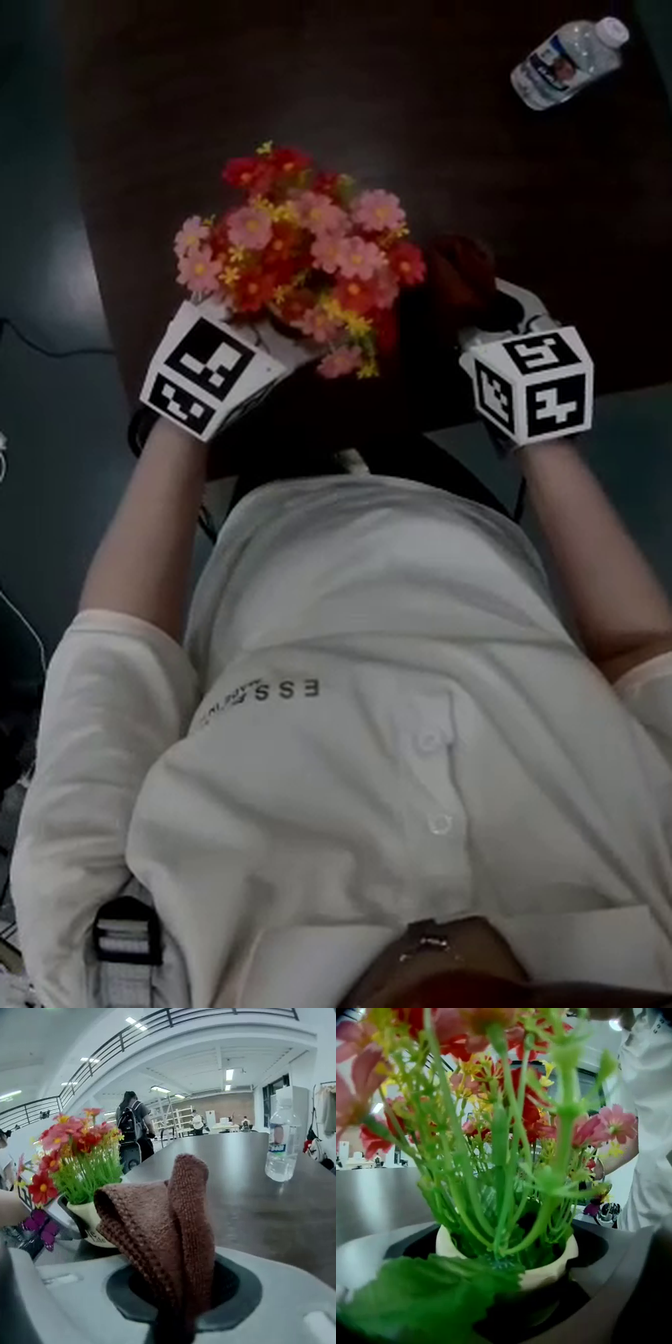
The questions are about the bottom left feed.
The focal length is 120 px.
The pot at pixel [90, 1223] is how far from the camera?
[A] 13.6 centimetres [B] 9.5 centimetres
A
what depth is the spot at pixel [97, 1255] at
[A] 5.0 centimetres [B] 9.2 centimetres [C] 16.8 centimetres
C
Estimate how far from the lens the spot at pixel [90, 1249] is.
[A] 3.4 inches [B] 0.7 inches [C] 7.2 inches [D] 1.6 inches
C
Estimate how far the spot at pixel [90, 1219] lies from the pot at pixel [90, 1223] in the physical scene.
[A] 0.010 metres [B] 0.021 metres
A
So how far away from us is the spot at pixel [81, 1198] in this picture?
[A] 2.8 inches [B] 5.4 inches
B
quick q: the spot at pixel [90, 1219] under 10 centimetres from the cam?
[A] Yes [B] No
B
